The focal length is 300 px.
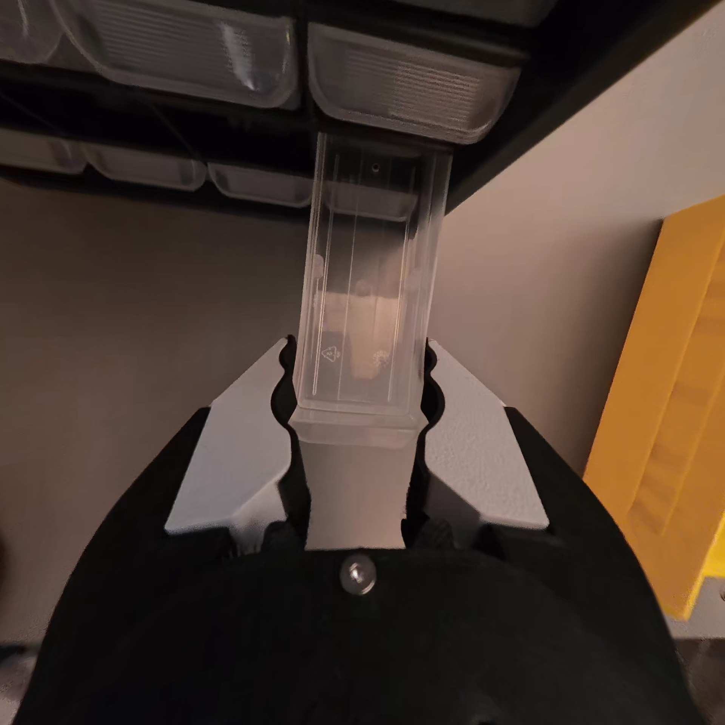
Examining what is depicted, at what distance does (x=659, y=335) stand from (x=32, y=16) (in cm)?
34.9

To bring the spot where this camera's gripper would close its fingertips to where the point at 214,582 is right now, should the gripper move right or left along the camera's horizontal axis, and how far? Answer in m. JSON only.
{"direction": "left", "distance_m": 0.022}

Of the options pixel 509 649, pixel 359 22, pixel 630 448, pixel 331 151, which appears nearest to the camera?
pixel 509 649

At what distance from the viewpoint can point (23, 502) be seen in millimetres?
238

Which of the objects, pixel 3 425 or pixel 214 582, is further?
pixel 3 425

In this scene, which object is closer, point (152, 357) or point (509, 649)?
point (509, 649)

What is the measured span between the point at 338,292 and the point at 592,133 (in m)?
0.25

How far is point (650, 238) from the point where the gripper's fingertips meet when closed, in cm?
27.2

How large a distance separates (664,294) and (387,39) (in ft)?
0.92

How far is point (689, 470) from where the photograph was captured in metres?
0.20

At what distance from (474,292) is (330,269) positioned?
5.63 inches

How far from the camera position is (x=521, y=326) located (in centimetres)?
25.2

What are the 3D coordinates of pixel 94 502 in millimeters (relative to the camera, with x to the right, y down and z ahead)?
(-214, 112, 243)

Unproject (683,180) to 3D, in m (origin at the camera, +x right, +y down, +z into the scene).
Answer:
(0.257, -0.146, 0.243)

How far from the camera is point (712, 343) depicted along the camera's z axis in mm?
198

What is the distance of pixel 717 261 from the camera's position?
202 millimetres

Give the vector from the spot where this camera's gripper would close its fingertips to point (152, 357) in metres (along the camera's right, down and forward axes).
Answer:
(-0.156, 0.009, 0.075)

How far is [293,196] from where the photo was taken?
0.558 ft

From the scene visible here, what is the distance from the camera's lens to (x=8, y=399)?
0.734ft

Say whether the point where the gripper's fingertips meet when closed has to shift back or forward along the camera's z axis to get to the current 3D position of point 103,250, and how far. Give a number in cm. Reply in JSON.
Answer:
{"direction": "forward", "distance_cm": 5.9}

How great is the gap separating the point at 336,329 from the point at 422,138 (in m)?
0.08

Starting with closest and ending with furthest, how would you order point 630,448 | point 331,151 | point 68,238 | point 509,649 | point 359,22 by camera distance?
point 509,649
point 359,22
point 331,151
point 68,238
point 630,448

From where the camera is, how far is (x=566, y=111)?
2.91 inches

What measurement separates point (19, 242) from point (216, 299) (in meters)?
0.13

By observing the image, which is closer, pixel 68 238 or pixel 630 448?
pixel 68 238

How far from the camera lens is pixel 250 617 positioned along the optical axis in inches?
1.79

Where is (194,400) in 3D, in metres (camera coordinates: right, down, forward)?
(-0.131, 0.029, 0.237)
